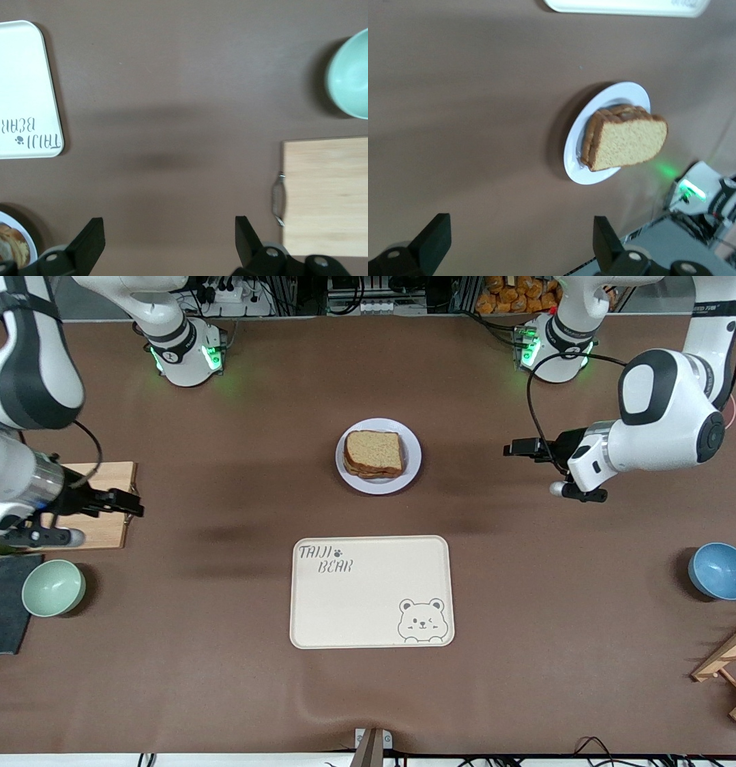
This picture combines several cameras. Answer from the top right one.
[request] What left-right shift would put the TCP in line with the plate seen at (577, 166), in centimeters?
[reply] Right: 8.6 cm
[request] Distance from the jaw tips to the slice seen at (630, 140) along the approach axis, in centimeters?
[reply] ~27.3 cm
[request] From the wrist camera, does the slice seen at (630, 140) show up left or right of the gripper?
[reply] Right
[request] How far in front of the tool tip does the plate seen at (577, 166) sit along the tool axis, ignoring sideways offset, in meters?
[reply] ~0.301 m
